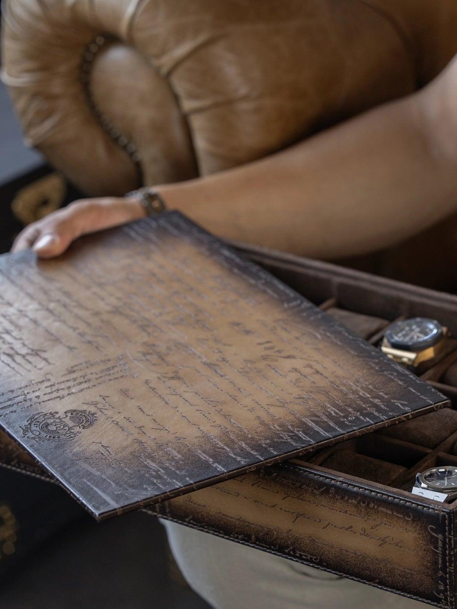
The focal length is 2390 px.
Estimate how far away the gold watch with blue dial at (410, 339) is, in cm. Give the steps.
Edge pixels: (381, 343), (444, 343)
Real size: about 4.6 cm
Apparent size = 444 - 381 = 63 px
Distance = focal length * real size / apparent size = 2390 * 4.6 / 63 = 174.5 cm
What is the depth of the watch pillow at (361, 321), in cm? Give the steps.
Edge pixels: (325, 310), (387, 325)
Real size: about 4.7 cm
Apparent size = sqrt((387 - 325)^2 + (325 - 310)^2) = 64 px
Distance = focal length * real size / apparent size = 2390 * 4.7 / 64 = 175.5 cm
